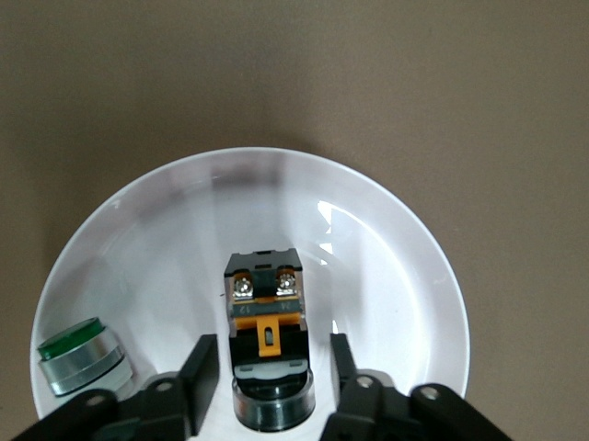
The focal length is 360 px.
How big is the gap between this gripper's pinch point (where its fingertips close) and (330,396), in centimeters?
3.5

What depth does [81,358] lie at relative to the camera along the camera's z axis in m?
0.134

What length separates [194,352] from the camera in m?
0.141

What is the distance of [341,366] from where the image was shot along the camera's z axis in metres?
0.129

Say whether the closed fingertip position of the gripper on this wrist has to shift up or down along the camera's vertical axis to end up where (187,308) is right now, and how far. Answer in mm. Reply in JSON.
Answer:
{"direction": "up", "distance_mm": 21}

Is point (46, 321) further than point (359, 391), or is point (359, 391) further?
point (46, 321)

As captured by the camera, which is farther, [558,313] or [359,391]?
[558,313]

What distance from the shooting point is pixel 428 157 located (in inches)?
6.44

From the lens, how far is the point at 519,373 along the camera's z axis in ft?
0.588

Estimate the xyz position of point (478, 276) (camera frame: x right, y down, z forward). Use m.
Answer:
(0.088, 0.026, 0.172)

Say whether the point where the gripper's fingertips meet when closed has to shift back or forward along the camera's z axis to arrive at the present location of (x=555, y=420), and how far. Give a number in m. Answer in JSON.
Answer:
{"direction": "forward", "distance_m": 0.020}

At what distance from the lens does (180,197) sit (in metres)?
0.147

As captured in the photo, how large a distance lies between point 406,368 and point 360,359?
0.072 feet

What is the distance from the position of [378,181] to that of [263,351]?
8.9 cm

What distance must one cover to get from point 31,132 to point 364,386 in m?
0.166

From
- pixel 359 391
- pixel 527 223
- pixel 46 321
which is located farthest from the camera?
pixel 527 223

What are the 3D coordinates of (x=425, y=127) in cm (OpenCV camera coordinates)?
(5.9, -4.3, 16.2)

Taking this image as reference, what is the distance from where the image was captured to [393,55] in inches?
6.19

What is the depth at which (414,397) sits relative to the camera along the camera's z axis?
0.105 metres

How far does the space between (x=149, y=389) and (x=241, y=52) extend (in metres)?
0.135

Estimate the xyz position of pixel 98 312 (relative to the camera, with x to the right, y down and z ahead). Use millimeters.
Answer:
(-84, 39, 149)

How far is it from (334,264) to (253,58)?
0.096 meters

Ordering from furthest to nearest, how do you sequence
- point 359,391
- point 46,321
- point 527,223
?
point 527,223
point 46,321
point 359,391

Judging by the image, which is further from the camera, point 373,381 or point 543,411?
point 543,411

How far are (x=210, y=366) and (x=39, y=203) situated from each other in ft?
0.335

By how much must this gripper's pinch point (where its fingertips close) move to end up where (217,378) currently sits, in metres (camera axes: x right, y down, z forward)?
(-0.024, 0.009, -0.008)

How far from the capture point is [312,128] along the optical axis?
15.8 cm
